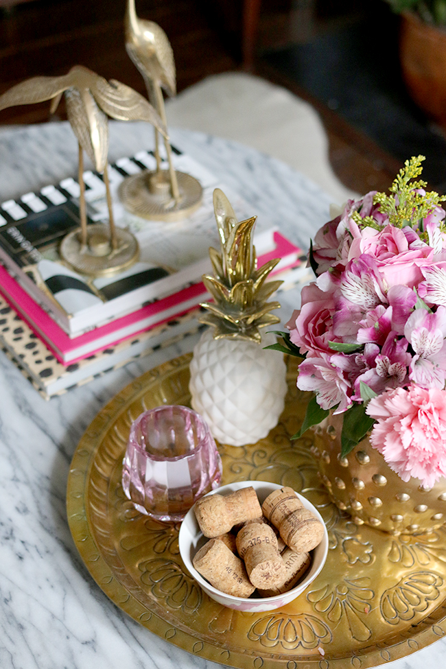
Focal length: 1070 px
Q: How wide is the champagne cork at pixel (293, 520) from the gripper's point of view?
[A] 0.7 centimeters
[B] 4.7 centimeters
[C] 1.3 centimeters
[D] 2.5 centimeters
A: D
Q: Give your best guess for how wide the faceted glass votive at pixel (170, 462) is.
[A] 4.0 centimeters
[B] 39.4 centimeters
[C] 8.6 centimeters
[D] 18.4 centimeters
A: C
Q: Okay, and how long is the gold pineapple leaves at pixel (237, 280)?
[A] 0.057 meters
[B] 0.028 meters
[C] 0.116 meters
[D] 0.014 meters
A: C
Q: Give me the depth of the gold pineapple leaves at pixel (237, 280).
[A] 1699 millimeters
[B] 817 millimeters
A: B
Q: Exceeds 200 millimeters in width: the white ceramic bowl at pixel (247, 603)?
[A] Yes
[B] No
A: B
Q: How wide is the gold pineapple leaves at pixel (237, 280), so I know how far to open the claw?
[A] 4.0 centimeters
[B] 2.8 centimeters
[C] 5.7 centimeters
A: C
